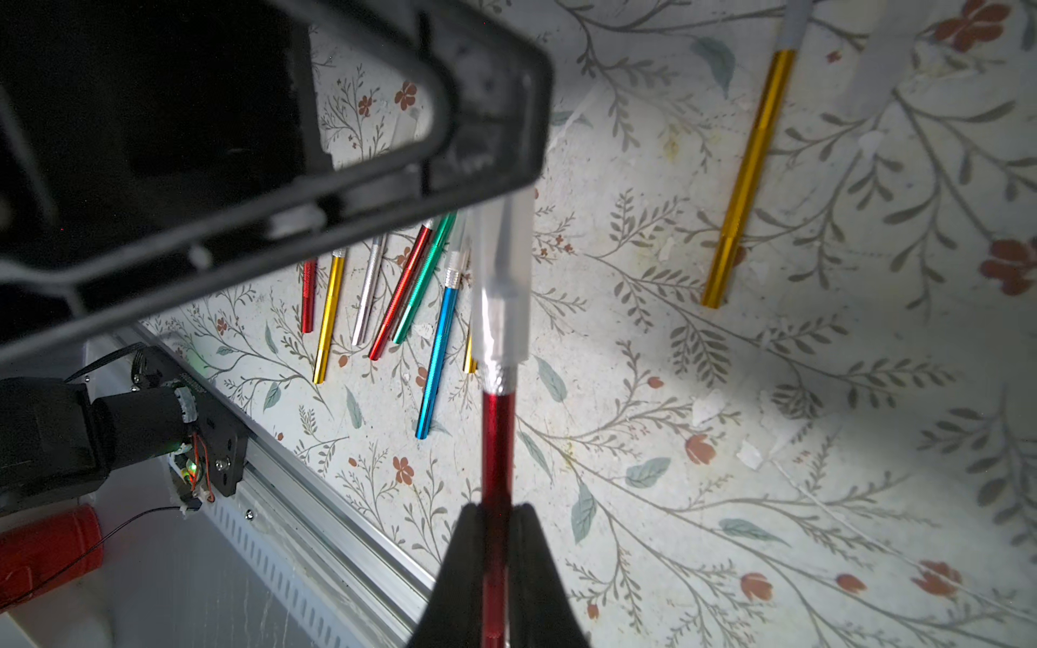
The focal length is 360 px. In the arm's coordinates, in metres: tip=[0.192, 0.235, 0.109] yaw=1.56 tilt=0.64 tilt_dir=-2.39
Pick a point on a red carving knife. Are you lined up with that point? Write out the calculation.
Red carving knife: pixel (498, 444)
Where the gripper would land if lowered straight down: (595, 423)
Error right in the image ~ 0.006 m (as if seen from straight overhead; perspective puts the point's pixel left of the landing spot)
Error up in the image ~ 0.026 m (as if seen from straight overhead; perspective puts the point's pixel below the landing spot)
Image right, in the arm's axes = (cos(yaw), sin(yaw)) = (cos(1.56), sin(1.56)) = (0.011, 1.000)
Image up, in the arm's axes = (-sin(yaw), cos(yaw)) = (-1.000, 0.011)
Move = error right * image right + error up * image up = 0.006 * (0.011, 1.000) + 0.026 * (-1.000, 0.011) = (-0.026, 0.006) m
Goal = tip + move = (0.192, 0.235) + (-0.026, 0.006) = (0.166, 0.241) m
Length of the move = sqrt((-0.026)**2 + 0.006**2) = 0.027 m
Lined up (within 0.02 m)? 0.027 >= 0.02, so no
